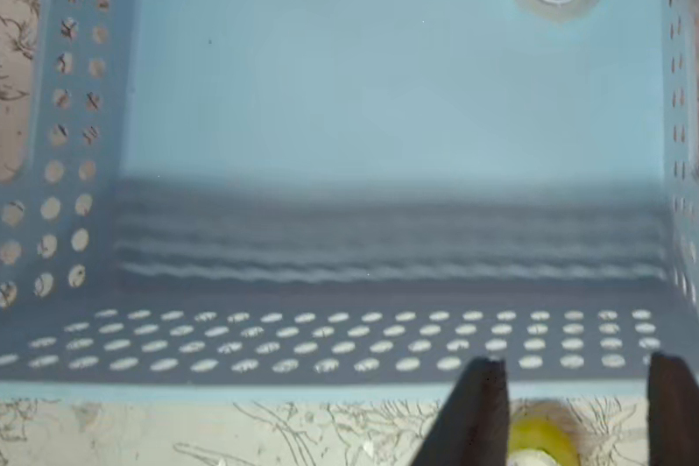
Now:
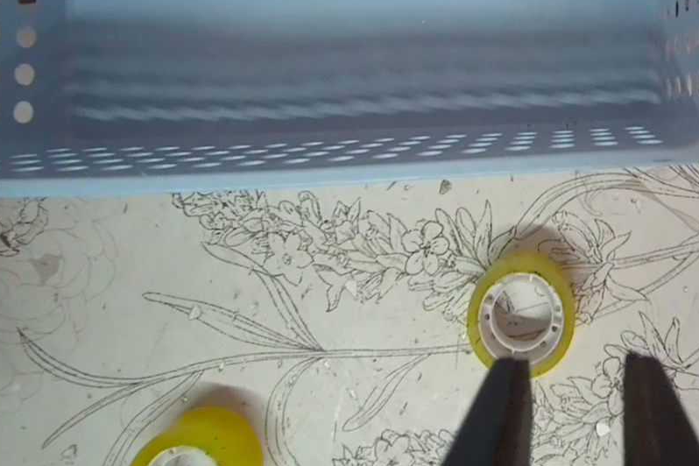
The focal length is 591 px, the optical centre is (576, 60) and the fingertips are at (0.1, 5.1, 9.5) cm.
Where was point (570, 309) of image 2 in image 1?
out of view
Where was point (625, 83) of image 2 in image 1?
[634, 258]
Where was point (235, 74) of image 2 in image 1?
[271, 236]
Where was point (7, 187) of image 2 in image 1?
[66, 391]
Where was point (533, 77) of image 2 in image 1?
[547, 250]
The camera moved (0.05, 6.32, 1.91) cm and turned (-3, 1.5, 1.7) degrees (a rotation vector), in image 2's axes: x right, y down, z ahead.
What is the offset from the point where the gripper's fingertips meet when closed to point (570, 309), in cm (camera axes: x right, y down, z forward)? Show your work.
Same point in image 1: out of view, so can't triangulate
Depth ≈ 25.1 cm
Right of the camera ≈ -0.3 cm
Down from the camera ≈ 9.9 cm
From the fingertips = (right, down, depth) − fingertips = (-0.3, 9.9, 25.1) − (0.1, 5.1, 9.5) = (-0.4, 4.8, 15.6) cm
Between the fingers? no
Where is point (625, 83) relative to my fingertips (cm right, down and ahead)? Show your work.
Same point in image 1: (634, 258)
Lens distortion: small, but non-square pixels can throw off triangulation
Depth ≈ 27.0 cm
Right of the camera = (x − centre x) × depth ÷ focal length = (625 − 576) × 27.0 ÷ 591 = 2.2 cm
Down from the camera = (y − centre y) × depth ÷ focal length = (83 − 60) × 27.0 ÷ 591 = 1.1 cm
From the fingertips = (right, down, depth) − fingertips = (2.2, 1.1, 27.0) − (0.1, 5.1, 9.5) = (2.1, -4.0, 17.5) cm
Between the fingers? no
